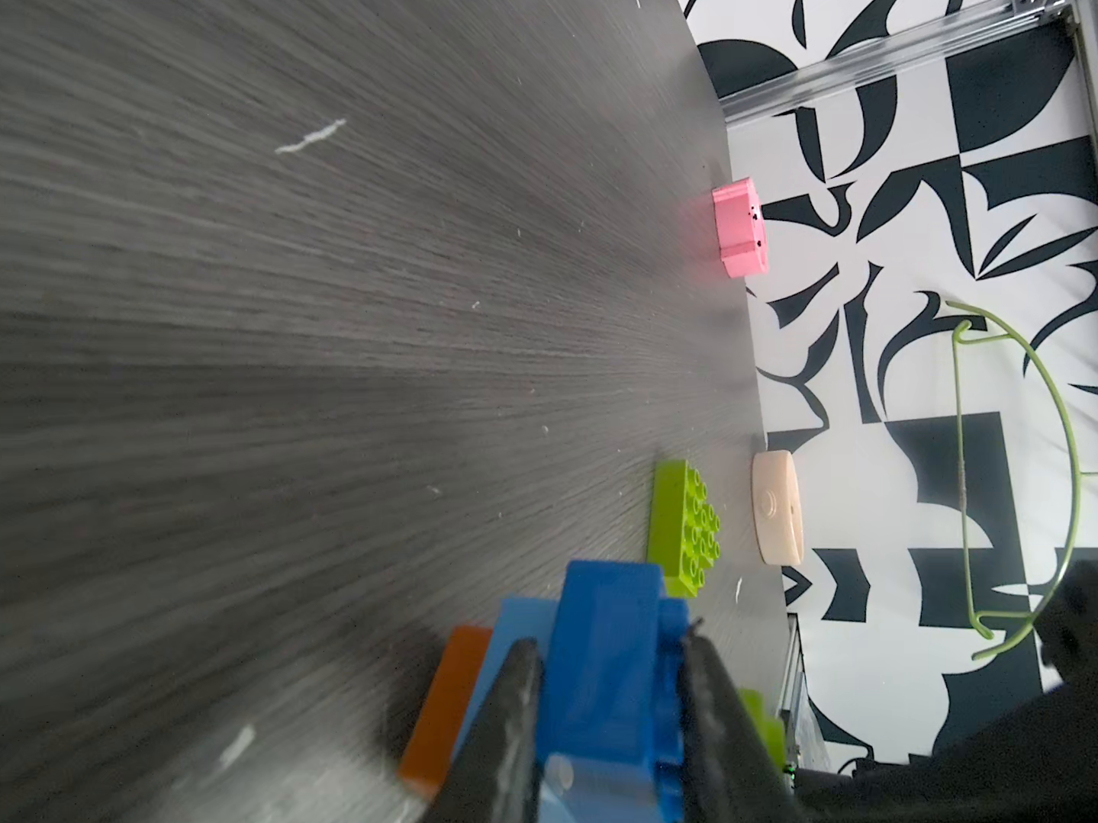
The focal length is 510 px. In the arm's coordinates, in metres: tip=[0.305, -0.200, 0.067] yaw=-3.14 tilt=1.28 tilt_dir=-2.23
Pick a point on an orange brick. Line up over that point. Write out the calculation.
Orange brick: at (449, 700)
Spot straight below the gripper: (384, 657)
Error right in the image ≈ 0.012 m
Error up in the image ≈ -0.009 m
Image right, in the arm's axes = (cos(yaw), sin(yaw)) = (cos(-3.14), sin(-3.14)) = (-1.000, -0.002)
Image up, in the arm's axes = (-sin(yaw), cos(yaw)) = (0.002, -1.000)
Move = error right * image right + error up * image up = 0.012 * (-1.000, -0.002) + (-0.009) * (0.002, -1.000) = (-0.012, 0.009) m
Goal = tip + move = (0.305, -0.200) + (-0.012, 0.009) = (0.293, -0.191) m
Length of the move = sqrt((-0.012)^2 + 0.009^2) = 0.015 m
Lined up to begin with (within 0.02 m)? 0.015 < 0.02, so yes
